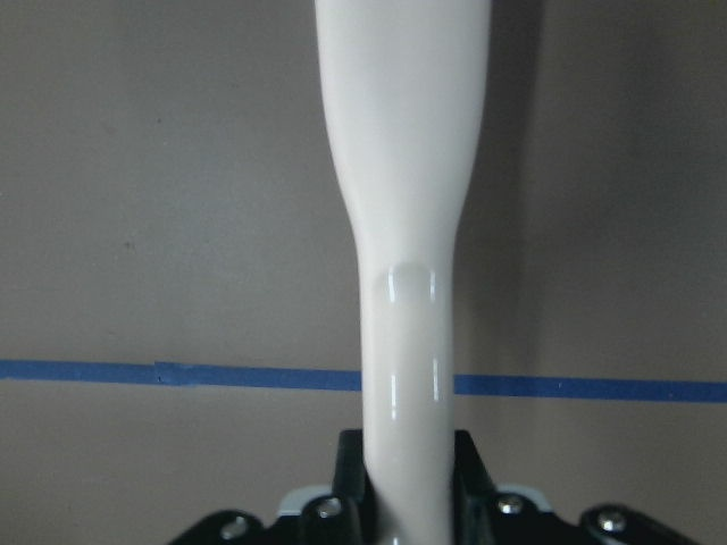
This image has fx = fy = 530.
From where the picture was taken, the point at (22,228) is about 8.3 inches away.
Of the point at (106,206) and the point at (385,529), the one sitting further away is the point at (106,206).
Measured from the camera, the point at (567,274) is 8.1 inches away.
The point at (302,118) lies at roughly 7.5 inches from the camera.
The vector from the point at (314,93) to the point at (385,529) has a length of 5.6 inches.
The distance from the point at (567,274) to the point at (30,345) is 9.0 inches.
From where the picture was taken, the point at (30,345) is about 8.9 inches away.
